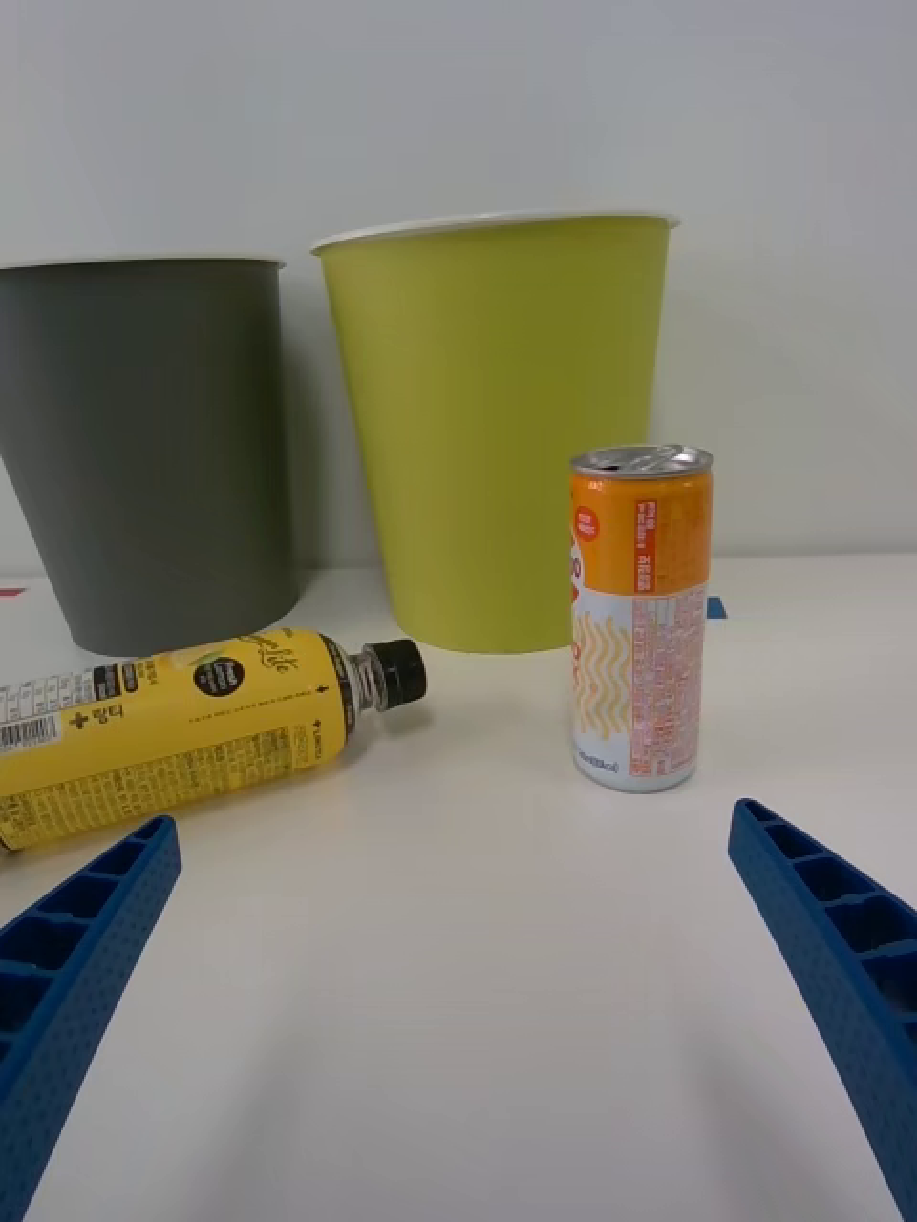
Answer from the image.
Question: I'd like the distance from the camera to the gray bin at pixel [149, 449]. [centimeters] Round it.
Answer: 43 cm

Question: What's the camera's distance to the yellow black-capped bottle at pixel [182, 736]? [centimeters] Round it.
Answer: 29 cm

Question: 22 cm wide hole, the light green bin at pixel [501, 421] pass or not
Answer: yes

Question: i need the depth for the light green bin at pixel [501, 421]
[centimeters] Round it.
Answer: 39 cm

